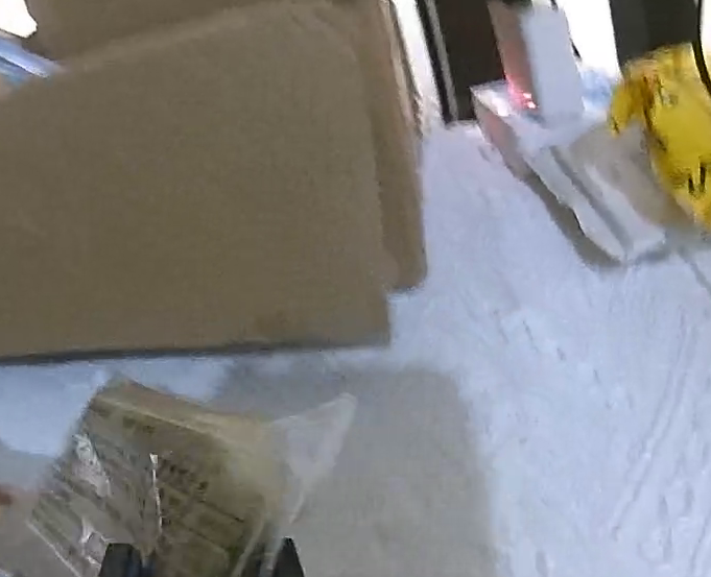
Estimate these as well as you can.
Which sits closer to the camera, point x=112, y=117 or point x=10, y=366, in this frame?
point x=112, y=117
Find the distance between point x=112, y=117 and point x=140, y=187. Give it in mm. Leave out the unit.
28
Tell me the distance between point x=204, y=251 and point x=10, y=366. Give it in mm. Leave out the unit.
148
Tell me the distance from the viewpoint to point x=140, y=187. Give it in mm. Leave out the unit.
219
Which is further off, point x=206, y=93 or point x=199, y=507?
point x=206, y=93
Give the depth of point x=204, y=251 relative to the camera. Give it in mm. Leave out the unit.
224
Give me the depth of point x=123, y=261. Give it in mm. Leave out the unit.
229
